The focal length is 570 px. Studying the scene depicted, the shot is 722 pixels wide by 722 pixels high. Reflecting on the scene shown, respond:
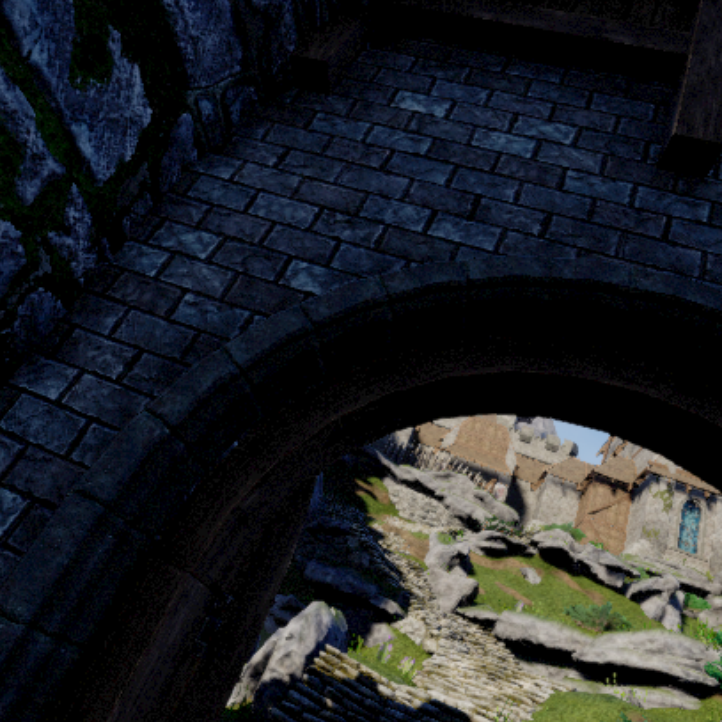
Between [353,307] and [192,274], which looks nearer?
[353,307]

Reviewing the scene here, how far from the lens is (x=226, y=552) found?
2.28m

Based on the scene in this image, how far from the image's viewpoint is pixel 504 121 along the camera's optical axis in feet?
10.9

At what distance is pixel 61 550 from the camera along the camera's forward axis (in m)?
1.77

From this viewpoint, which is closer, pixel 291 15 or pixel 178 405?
pixel 178 405

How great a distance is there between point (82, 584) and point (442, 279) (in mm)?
1701

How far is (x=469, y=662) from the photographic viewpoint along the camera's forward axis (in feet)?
56.9

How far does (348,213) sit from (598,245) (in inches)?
48.9

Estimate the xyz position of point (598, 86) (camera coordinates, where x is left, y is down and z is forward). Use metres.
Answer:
(-1.43, -1.65, 3.47)

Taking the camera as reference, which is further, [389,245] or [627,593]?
[627,593]

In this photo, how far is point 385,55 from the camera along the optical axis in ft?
12.2

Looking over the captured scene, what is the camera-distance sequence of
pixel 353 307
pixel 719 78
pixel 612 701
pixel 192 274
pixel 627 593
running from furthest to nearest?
1. pixel 627 593
2. pixel 612 701
3. pixel 719 78
4. pixel 192 274
5. pixel 353 307

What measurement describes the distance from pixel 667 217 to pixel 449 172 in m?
1.12

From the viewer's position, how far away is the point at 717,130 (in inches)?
109

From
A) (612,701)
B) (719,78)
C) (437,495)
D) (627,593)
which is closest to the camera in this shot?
(719,78)

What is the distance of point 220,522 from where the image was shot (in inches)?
84.2

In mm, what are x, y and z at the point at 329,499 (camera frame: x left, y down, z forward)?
(1689, 7267, 29547)

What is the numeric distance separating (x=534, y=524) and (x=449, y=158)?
152 ft

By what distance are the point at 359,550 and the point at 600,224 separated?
22.7m

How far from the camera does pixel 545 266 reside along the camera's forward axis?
7.72 ft

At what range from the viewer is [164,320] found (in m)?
2.60

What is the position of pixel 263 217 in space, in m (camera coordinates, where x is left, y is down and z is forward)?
(0.51, -0.74, 2.94)

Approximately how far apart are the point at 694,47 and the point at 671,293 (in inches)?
71.7
